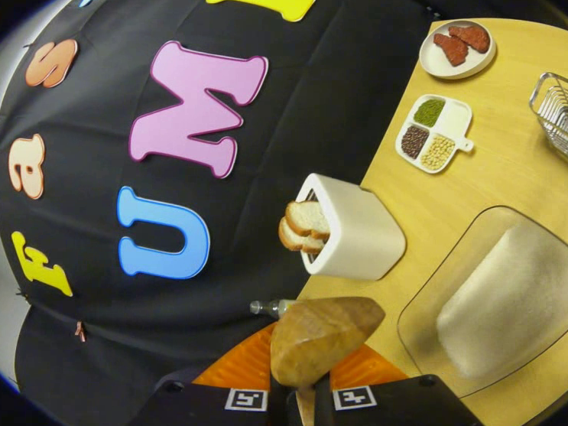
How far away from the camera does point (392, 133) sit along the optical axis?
1.658ft

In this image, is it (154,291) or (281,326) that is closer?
(281,326)

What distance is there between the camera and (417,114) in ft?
1.349

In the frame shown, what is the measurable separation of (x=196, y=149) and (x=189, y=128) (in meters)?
0.065

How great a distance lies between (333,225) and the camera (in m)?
0.363

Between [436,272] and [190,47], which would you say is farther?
[190,47]

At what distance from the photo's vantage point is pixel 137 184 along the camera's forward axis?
590mm

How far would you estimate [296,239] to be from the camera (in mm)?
402

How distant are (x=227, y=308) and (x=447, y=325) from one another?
2.474 feet

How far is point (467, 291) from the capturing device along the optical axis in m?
0.236

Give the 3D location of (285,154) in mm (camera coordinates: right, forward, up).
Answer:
(3, 616, 169)

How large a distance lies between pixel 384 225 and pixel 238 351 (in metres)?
0.357

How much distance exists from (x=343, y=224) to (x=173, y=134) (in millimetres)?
479

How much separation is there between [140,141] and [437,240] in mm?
702

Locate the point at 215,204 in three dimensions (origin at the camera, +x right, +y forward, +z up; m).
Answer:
(-0.185, 0.650, 0.026)

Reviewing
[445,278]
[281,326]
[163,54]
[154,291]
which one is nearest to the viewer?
[281,326]

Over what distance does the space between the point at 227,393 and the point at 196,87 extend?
645mm

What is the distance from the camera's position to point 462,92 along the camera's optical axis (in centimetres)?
30.3

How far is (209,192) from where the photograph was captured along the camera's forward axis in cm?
63.3

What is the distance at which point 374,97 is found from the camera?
1.897ft

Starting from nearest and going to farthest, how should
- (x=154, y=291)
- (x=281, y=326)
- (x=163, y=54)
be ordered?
(x=281, y=326), (x=163, y=54), (x=154, y=291)

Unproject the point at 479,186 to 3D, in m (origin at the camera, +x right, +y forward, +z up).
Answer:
(0.287, 0.275, 0.044)

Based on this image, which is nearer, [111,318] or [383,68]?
[383,68]
